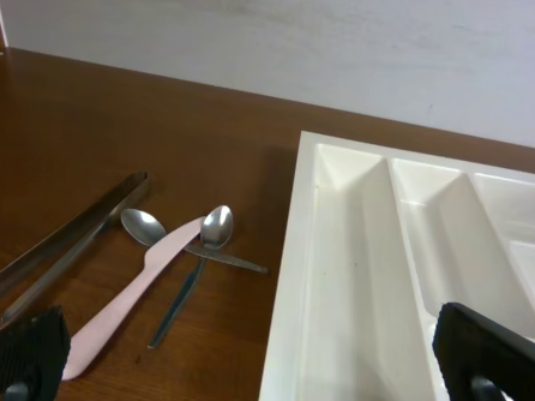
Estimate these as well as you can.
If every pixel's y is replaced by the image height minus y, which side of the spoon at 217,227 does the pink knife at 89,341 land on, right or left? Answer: Left.
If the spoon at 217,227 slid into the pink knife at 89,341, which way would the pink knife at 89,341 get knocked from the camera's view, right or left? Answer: Left.
